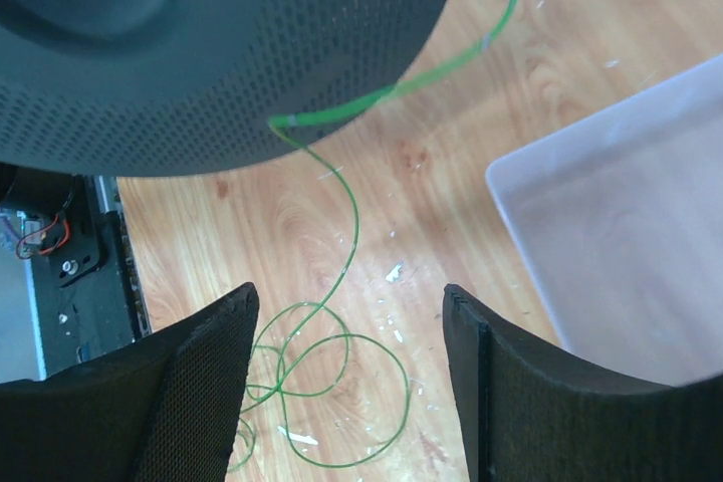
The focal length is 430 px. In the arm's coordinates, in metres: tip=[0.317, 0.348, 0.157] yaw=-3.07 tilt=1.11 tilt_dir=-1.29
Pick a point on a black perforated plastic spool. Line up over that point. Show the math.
Black perforated plastic spool: at (149, 102)
Spot straight below the gripper: (447, 309)
Offset right in the picture ~ -0.058 m
Offset up in the picture ~ 0.064 m
Picture right, in the arm's axes = (cos(yaw), sin(yaw)) = (cos(-3.07), sin(-3.07)) = (-0.997, -0.072)
Picture up, in the arm's axes = (-sin(yaw), cos(yaw)) = (0.072, -0.997)
Move = offset right * picture right + offset up * picture up = -0.058 * (-0.997, -0.072) + 0.064 * (0.072, -0.997) = (0.062, -0.060) m
Target = tip + move = (0.317, 0.348) + (0.062, -0.060) = (0.379, 0.288) m
Distance to move = sqrt(0.062**2 + (-0.060)**2) = 0.086 m
Lined up before moving (within 0.02 m)? 0.086 >= 0.02, so no
